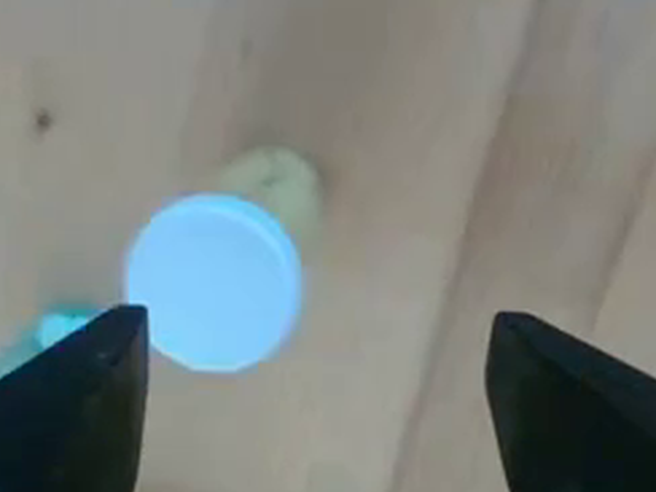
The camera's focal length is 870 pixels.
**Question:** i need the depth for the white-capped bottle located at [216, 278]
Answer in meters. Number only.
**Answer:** 0.120

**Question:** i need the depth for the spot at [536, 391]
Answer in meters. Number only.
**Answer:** 0.094

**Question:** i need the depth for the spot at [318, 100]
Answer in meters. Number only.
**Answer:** 0.176

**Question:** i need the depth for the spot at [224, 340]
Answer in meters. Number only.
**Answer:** 0.122

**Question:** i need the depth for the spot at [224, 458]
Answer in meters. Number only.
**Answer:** 0.204

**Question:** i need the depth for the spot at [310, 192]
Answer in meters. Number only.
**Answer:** 0.178

